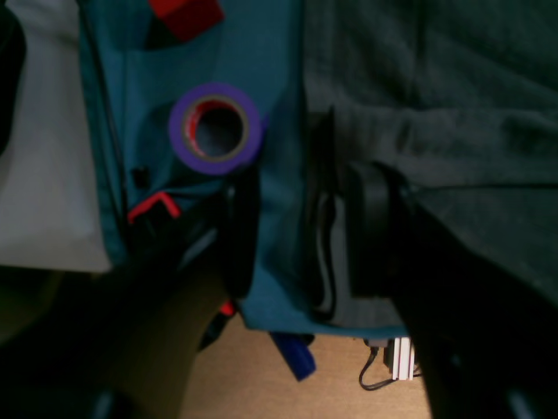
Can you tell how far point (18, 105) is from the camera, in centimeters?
The camera is 22.7 centimeters from point (18, 105).

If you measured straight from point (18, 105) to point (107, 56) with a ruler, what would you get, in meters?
Estimated: 0.072 meters.

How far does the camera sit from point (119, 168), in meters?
Somewhere near 0.205 meters.

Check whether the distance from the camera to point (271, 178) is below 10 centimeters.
no

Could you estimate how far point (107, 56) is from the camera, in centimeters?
That's 21.0 centimeters.

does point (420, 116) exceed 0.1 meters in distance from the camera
yes

